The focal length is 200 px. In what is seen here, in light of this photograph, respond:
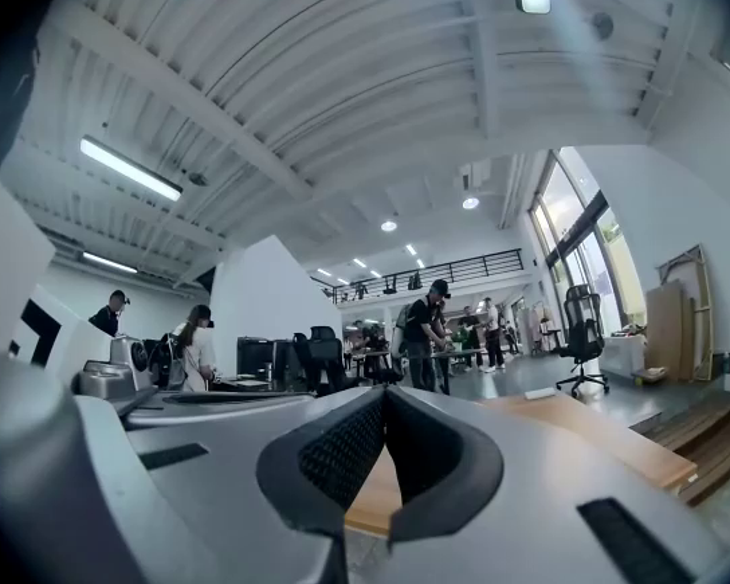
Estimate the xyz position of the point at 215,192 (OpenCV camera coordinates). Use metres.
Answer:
(-1.765, -1.131, 1.967)

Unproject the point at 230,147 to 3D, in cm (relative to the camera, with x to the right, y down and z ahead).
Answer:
(-116.9, -120.2, 134.3)

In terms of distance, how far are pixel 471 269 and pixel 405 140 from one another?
5.245 m

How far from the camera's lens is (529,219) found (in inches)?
177.50

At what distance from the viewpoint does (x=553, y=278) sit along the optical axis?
12.853 ft

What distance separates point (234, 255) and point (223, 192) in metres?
1.090

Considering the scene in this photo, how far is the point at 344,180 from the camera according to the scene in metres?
1.828

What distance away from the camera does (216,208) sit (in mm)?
2236

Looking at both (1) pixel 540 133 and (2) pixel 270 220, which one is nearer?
(1) pixel 540 133

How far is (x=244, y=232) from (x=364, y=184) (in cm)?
184.1

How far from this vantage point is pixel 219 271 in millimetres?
2944

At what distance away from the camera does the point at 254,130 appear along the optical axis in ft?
4.451

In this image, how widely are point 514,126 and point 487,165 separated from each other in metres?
3.694

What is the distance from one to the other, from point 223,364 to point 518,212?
7.720 m

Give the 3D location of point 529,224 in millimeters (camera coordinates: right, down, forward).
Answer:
(4622, -1925, 4489)

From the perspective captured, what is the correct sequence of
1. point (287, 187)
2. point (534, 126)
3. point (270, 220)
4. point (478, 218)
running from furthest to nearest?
point (478, 218)
point (270, 220)
point (287, 187)
point (534, 126)

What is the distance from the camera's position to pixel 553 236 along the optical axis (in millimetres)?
3602

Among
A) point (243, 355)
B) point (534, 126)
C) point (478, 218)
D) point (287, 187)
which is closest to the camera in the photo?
point (534, 126)

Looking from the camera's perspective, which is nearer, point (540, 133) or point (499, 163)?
point (540, 133)

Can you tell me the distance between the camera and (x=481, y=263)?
574.5cm

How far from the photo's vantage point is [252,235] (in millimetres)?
2561

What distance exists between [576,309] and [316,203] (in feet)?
10.033

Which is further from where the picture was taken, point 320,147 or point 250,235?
point 250,235
